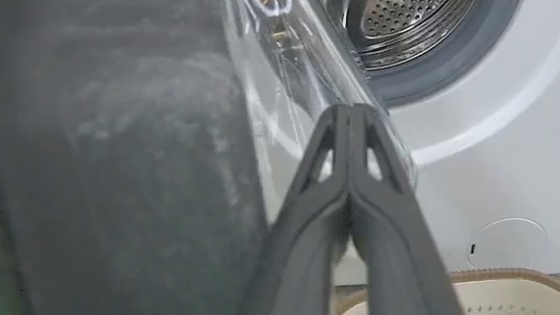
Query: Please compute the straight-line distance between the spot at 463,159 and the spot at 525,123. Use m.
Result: approx. 0.086 meters
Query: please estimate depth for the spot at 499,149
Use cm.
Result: approx. 56.0 centimeters
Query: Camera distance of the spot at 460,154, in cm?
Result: approx. 56.8 centimeters
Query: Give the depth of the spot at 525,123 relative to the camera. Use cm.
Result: approx. 53.6 centimeters
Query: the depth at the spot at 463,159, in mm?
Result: approx. 573 millimeters
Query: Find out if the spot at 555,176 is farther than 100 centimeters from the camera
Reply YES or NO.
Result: NO
